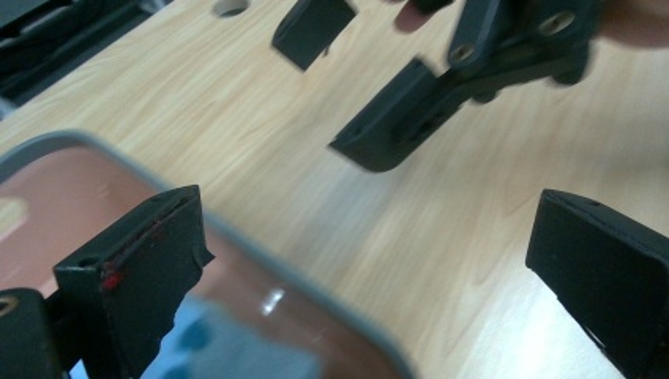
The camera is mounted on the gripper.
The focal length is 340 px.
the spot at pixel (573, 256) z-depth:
3.0 inches
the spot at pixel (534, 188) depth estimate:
10.2 inches
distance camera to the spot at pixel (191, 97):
13.7 inches
